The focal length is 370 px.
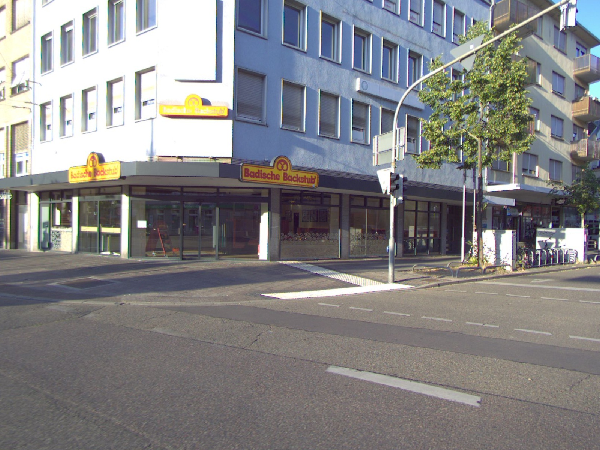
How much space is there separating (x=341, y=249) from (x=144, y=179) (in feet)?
27.4

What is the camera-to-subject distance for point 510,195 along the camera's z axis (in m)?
24.7

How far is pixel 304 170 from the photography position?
12.6 m

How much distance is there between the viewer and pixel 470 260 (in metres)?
15.5

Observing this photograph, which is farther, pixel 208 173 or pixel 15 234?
pixel 15 234

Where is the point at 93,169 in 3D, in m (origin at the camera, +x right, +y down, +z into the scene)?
(-6.54, -1.70, 11.45)

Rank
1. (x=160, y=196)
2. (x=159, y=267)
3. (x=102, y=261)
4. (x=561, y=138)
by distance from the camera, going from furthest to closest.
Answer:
1. (x=561, y=138)
2. (x=160, y=196)
3. (x=102, y=261)
4. (x=159, y=267)

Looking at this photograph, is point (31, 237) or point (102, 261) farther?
point (31, 237)

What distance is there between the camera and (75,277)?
32.7ft

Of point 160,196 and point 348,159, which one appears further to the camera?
point 348,159

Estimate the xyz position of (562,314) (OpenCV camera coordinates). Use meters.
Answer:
(4.71, 1.54, 6.83)

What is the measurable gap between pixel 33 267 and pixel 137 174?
4756mm

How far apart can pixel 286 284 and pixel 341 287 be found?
55.4 inches

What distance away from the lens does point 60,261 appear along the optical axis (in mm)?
12741

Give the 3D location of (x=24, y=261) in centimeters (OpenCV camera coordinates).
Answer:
(-999, 129, 1297)

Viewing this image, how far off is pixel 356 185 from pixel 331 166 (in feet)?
6.35

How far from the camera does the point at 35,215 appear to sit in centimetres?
1696

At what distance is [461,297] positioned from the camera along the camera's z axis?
8471 millimetres

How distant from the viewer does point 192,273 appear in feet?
35.1

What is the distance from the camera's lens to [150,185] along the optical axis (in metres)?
13.5

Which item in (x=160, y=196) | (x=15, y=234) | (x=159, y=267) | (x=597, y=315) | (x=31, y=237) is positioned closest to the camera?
(x=597, y=315)

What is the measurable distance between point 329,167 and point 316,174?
2.67 metres

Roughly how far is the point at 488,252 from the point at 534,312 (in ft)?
29.1
